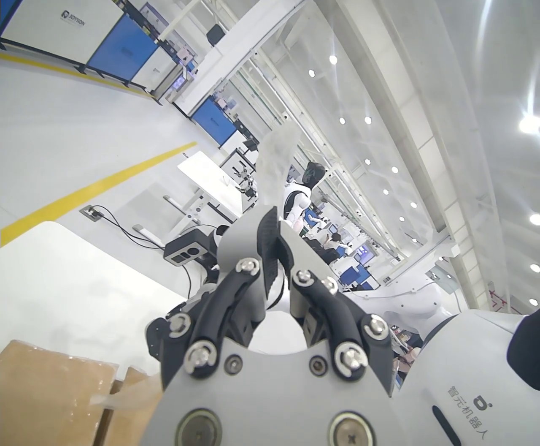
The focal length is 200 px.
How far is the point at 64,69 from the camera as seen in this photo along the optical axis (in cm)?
226.6

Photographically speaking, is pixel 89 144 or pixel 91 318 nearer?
pixel 91 318

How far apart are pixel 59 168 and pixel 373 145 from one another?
6219 mm

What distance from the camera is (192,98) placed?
16.257ft

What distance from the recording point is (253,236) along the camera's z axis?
0.102m

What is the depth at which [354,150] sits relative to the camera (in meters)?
6.119

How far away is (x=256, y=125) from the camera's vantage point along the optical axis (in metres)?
6.236

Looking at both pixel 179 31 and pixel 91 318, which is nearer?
pixel 91 318

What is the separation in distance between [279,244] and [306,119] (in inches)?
268.34

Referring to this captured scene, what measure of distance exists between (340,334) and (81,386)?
0.300 metres

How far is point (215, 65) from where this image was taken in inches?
181.14

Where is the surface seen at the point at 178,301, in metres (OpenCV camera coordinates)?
(-0.299, 0.242, 0.606)

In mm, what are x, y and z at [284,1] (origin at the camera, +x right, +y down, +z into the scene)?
(162, -4518, 3803)

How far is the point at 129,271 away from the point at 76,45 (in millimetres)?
3580

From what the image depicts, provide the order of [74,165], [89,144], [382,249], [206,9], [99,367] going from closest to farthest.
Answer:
[99,367]
[74,165]
[89,144]
[206,9]
[382,249]

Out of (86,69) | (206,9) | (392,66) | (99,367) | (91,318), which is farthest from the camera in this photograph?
(206,9)

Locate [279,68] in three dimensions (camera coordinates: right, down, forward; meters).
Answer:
(0.103, -4.354, 5.524)

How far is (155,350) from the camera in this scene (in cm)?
26.5

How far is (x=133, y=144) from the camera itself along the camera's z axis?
2.479 meters

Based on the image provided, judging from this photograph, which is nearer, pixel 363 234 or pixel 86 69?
pixel 86 69

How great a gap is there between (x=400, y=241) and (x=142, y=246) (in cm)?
721.7

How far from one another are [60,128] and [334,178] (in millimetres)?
6024

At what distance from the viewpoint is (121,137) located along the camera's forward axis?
7.726ft
